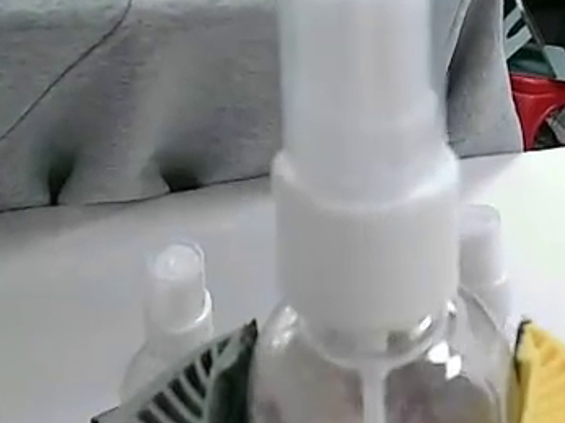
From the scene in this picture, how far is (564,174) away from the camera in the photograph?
55.2 cm

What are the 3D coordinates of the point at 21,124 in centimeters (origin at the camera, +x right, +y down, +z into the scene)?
(-12.5, -4.2, 36.7)

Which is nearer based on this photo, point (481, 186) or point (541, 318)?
point (541, 318)

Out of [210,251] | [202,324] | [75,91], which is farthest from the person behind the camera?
[210,251]

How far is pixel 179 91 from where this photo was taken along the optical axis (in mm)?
377

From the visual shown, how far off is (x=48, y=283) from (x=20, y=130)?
85mm

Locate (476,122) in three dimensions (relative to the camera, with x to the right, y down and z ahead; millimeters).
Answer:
(139, -63, 515)

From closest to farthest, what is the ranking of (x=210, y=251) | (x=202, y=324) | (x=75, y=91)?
1. (x=202, y=324)
2. (x=75, y=91)
3. (x=210, y=251)

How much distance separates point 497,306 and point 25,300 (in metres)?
0.251

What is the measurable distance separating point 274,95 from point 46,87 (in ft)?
0.399

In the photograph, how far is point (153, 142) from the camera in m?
0.415

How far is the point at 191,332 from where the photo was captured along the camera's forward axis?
0.231 meters

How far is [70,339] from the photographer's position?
37.8 centimetres

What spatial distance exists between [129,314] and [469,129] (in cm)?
27.2

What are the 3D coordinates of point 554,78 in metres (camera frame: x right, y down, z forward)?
(0.484, -0.236, 1.270)

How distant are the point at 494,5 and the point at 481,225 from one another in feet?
0.816

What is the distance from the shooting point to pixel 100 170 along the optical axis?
0.422 meters

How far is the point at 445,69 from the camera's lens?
467 mm

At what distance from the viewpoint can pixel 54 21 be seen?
30.7cm

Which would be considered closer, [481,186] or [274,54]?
[274,54]

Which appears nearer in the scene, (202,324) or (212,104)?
(202,324)

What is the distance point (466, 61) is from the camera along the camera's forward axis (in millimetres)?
478

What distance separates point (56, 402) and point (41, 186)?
5.11 inches
